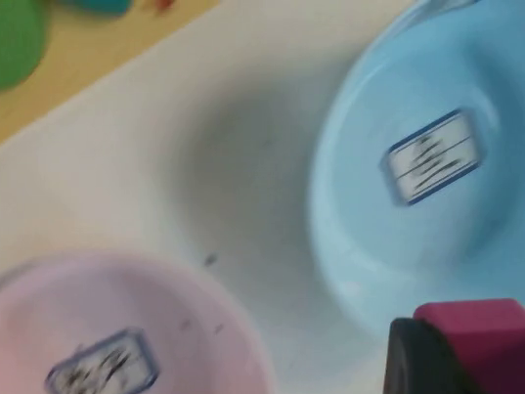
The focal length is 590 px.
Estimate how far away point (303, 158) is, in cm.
23.6
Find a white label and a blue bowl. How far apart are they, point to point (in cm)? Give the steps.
White label: pixel (437, 155), depth ≈ 23.9 cm
Blue bowl: pixel (446, 188), depth ≈ 24.9 cm
Offset across the image ≈ 1.4 cm
Depth offset = 24.9 − 23.9 = 1.0 cm
Straight-line distance = √(offset across the image² + depth offset²) = √(1.4² + 1.0²) = 1.7 cm
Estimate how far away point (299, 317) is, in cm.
24.9
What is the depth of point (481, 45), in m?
0.231
